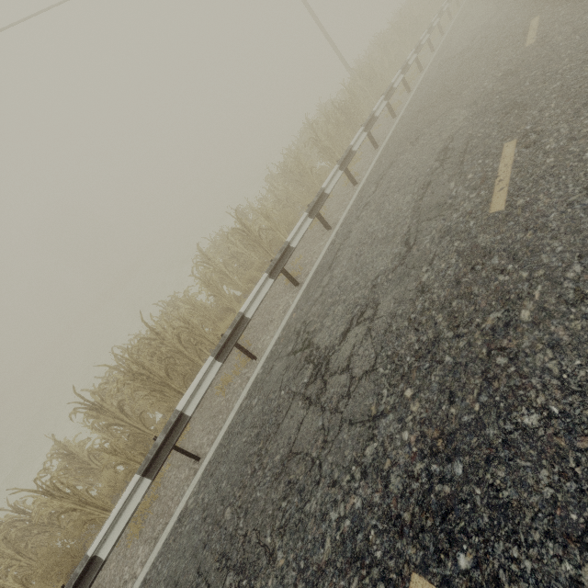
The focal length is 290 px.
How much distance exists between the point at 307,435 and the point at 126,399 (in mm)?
4207

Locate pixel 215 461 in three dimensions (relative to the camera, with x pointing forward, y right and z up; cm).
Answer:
(461, -123, -263)

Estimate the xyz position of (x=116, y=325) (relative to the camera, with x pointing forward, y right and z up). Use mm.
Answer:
(29000, -17536, -3127)

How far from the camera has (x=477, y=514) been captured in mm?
2145

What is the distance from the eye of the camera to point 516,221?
3.64m

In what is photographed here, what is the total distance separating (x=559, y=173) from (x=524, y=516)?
392 cm

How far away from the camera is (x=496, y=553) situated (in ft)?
6.43

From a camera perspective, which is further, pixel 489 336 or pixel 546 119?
pixel 546 119

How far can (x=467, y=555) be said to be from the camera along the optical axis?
2043 millimetres

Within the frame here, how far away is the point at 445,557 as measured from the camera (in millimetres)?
2109

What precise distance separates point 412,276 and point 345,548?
10.7 feet

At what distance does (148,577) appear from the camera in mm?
3979

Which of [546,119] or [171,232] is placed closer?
[546,119]

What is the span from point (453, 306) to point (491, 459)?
1.66 meters

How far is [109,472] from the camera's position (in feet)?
20.2

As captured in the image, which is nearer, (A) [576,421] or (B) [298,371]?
(A) [576,421]

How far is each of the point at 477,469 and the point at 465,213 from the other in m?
3.47

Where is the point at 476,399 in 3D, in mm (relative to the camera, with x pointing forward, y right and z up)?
(2643, 1639, -946)

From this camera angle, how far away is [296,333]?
17.8 ft

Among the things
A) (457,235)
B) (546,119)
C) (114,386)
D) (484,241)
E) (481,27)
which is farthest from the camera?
(481,27)

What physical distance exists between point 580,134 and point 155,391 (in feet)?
26.8

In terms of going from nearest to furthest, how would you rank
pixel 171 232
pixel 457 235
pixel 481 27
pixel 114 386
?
pixel 457 235 → pixel 114 386 → pixel 481 27 → pixel 171 232
